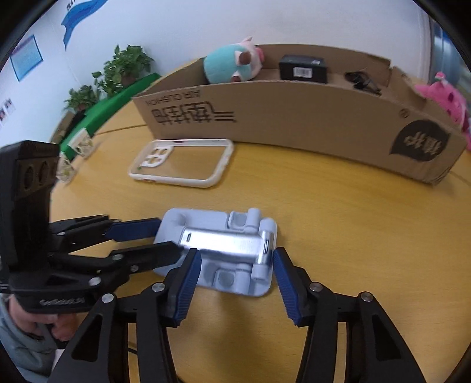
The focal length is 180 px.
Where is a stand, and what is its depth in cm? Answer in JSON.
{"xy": [224, 244], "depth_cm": 12.8}
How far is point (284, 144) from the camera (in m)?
0.186
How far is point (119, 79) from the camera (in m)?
0.777
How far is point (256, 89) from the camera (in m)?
0.137
